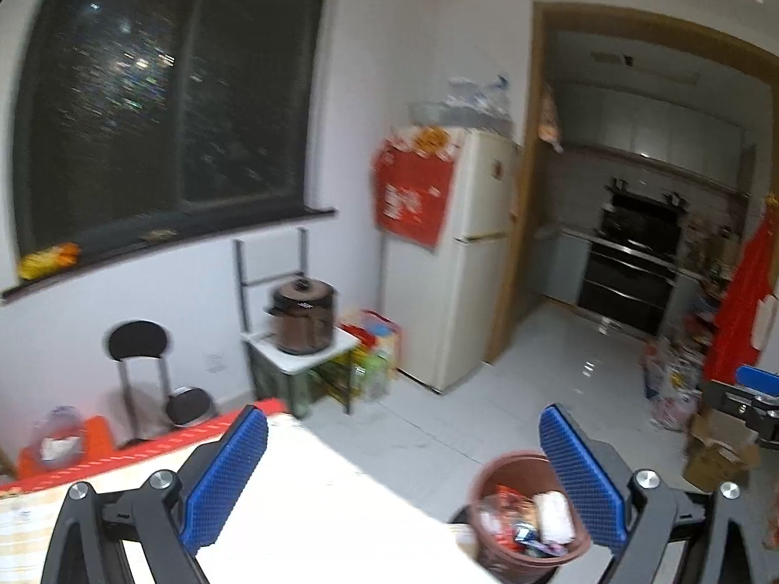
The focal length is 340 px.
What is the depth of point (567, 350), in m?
2.426
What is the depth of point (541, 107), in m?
1.538
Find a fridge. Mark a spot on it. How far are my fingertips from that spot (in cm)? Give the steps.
Where the fingertips would meet: at (404, 403), depth: about 13.1 cm
Fridge: at (439, 292), depth: about 165.0 cm
Ahead = object depth - fingertip depth = 165.0 - 13.1 = 151.9 cm
Right of the fingertips: about 16.8 cm
Down from the fingertips: about -14.0 cm
Total distance = sqrt(ahead^2 + right^2 + down^2) = sqrt(151.9^2 + 16.8^2 + (-14.0)^2) = 153.5 cm
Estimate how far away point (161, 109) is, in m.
0.892
